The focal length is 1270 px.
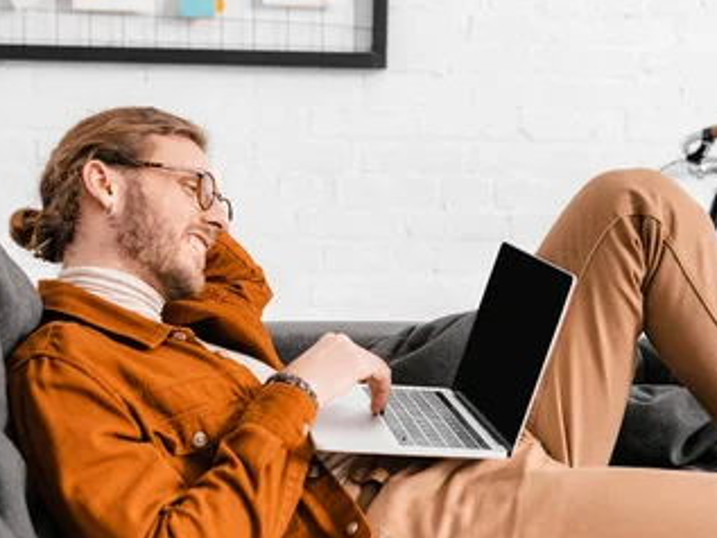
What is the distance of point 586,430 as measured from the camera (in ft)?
5.61

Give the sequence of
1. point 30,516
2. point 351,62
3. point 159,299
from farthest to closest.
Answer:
point 351,62 → point 159,299 → point 30,516

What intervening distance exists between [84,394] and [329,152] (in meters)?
1.77

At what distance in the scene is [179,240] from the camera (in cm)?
166

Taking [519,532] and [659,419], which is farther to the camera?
[659,419]

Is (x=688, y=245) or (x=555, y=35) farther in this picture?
(x=555, y=35)

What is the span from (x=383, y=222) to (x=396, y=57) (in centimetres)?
40

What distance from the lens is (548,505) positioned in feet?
4.64

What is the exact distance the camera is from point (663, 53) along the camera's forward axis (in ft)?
10.0

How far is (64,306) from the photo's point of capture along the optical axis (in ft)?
5.03

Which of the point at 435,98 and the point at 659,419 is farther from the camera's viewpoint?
the point at 435,98

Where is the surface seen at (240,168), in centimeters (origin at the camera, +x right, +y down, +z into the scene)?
(-28, -24, 309)

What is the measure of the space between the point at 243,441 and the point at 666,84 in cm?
202

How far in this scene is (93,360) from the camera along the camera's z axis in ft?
4.72

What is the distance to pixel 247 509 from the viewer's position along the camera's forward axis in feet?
4.34

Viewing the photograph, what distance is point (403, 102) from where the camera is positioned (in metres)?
3.07

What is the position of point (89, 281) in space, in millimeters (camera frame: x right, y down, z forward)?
(-340, 16, 1628)

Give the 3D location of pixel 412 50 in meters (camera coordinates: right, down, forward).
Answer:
(0.13, -0.53, 3.06)

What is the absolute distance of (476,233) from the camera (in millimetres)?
3097

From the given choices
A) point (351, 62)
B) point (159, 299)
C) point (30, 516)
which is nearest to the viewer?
point (30, 516)

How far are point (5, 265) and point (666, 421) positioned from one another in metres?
0.99

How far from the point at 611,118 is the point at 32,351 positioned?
197cm

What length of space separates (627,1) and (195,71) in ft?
3.49
